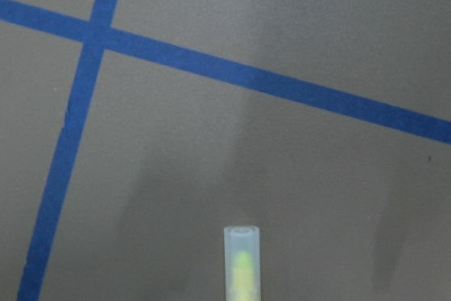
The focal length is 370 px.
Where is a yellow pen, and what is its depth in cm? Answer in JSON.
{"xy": [241, 238], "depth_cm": 16.3}
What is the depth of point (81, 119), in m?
0.170
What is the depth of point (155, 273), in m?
0.173
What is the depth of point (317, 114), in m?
0.170
